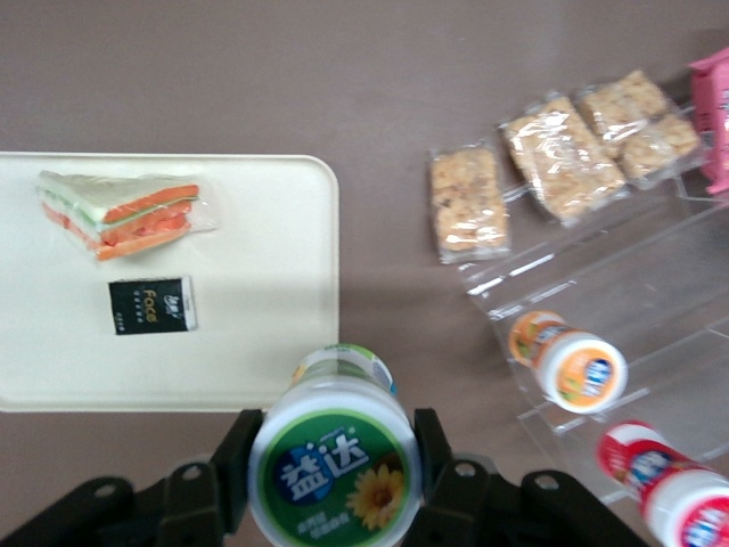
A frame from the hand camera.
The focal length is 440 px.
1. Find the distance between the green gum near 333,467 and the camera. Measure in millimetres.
128 millimetres.
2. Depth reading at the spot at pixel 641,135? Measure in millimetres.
About 399 millimetres from the camera.
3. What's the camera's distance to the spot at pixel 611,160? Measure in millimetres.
About 402 millimetres.
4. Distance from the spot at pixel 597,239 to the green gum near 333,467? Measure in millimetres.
424 millimetres or so.
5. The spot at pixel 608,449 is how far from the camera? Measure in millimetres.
The depth is 321 millimetres.
